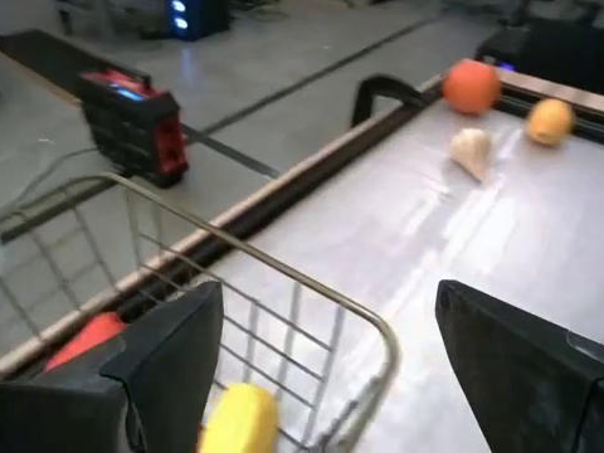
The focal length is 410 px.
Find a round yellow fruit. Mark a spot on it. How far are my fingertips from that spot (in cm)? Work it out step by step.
Where the fingertips would meet: at (330, 301), depth ≈ 11.0 cm
Round yellow fruit: at (549, 123), depth ≈ 52.7 cm
Ahead = object depth - fingertip depth = 52.7 - 11.0 = 41.7 cm
Right of the fingertips ≈ 32.5 cm
Down from the fingertips ≈ -15.8 cm
Distance = sqrt(ahead^2 + right^2 + down^2) = sqrt(41.7^2 + 32.5^2 + (-15.8)^2) = 55.2 cm
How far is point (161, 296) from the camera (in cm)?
33.4
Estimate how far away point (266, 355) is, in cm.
30.4
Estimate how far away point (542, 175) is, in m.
0.50
